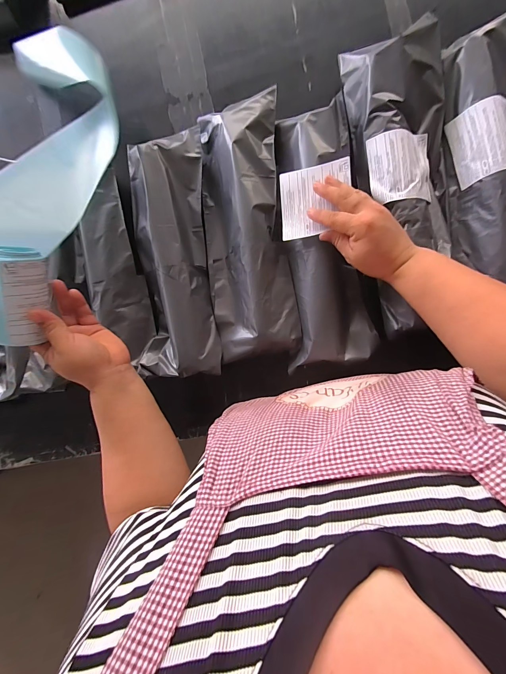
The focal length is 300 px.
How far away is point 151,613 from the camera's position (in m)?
0.188

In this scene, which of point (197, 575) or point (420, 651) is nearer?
point (420, 651)

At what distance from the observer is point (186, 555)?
0.210m

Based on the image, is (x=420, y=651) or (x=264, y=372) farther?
(x=264, y=372)

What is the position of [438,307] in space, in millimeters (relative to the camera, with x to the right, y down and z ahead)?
(215, -34, 341)

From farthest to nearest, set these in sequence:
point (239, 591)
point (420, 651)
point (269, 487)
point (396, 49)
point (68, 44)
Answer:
point (68, 44), point (396, 49), point (269, 487), point (239, 591), point (420, 651)

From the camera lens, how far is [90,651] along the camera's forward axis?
0.192 m

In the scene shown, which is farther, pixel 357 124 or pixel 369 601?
pixel 357 124

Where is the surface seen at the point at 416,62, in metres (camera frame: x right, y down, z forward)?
(0.223, -0.375, 0.403)

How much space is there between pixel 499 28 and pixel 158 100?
50.7cm

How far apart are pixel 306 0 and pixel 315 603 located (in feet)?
2.514

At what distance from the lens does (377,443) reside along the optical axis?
230mm

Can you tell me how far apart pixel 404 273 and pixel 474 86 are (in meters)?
0.280

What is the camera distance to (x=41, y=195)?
409 mm

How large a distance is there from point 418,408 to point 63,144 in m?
0.566

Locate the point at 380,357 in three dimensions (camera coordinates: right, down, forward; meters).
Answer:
(0.192, 0.030, 0.443)

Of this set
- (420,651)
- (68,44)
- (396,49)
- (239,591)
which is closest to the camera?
(420,651)

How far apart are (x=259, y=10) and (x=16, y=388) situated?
761mm

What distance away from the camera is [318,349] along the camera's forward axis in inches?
16.99

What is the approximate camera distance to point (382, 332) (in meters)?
0.441

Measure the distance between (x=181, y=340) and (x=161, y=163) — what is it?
28.9 centimetres

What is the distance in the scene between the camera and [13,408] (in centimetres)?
55.7

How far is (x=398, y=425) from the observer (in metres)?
0.237
